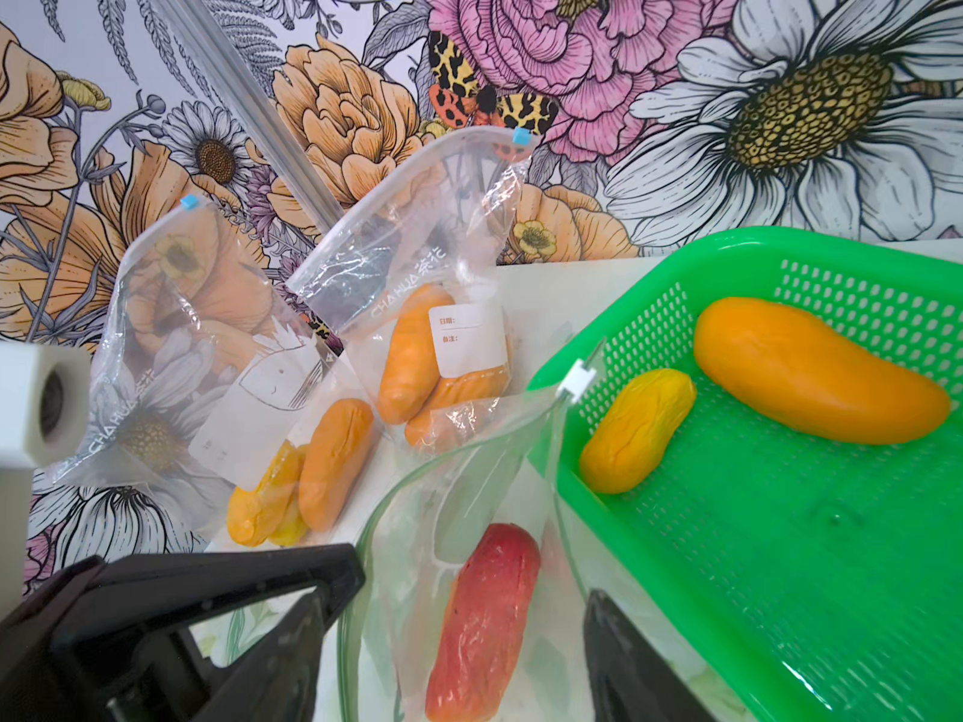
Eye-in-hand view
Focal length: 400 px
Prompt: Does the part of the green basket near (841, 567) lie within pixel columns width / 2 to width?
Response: yes

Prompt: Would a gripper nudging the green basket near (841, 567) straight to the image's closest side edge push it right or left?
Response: right

